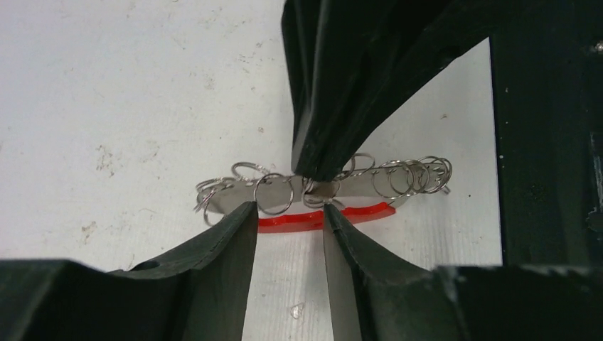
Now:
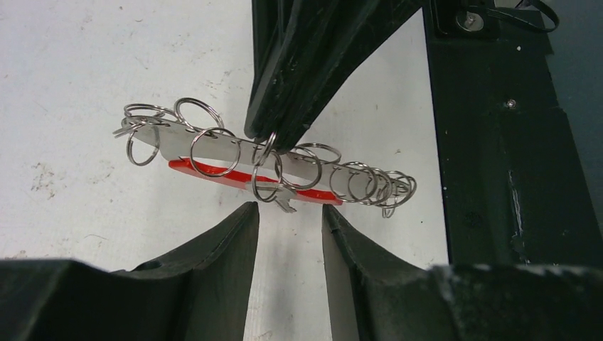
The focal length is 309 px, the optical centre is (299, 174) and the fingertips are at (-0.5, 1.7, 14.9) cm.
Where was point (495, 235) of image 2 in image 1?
[566, 211]
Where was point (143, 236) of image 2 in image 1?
[186, 210]
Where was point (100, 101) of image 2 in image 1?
[146, 85]
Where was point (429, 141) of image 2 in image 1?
[483, 103]
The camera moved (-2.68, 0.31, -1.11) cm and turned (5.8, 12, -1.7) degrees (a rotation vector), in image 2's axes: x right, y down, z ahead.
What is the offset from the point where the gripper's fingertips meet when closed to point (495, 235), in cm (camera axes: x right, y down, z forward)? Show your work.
In image 1: (566, 211)
Lens distortion: small
Corrected for the turn = (566, 211) rotated by (-5.8, -12, 1.7) degrees = (471, 242)
Parallax in x = 471 − 495 = -24 px
Pixels from centre = 471 − 299 = 172 px
Depth = (focal length × move right − pixels from centre × move ahead) / parallax = (309 × (-2.68) − 172 × (-1.11)) / (-24) = (-828.12 − (-190.92)) / (-24) = -637.2 / (-24) = 26.6 cm
Right of the camera ≈ 17.2 cm
Down from the camera ≈ 5.3 cm
From the fingertips = (right, down, depth) − fingertips = (17.2, 5.3, 26.6) − (-0.5, 1.7, 14.9) = (17.7, 3.6, 11.7) cm
Between the fingers? no
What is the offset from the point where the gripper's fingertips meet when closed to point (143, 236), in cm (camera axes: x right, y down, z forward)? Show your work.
In image 1: (186, 210)
Lens distortion: small
Corrected for the turn = (186, 210) rotated by (-5.8, -12, 1.7) degrees = (101, 243)
Parallax in x = 101 − 143 = -42 px
Pixels from centre = 101 − 299 = -198 px
Depth = (focal length × move right − pixels from centre × move ahead) / parallax = (309 × (-2.68) − (-198) × (-1.11)) / (-42) = (-828.12 − 219.78) / (-42) = -1047.9 / (-42) = 25.0 cm
Right of the camera ≈ -12.8 cm
Down from the camera ≈ 5.1 cm
From the fingertips = (right, down, depth) − fingertips = (-12.8, 5.1, 25.0) − (-0.5, 1.7, 14.9) = (-12.3, 3.4, 10.1) cm
Between the fingers? no
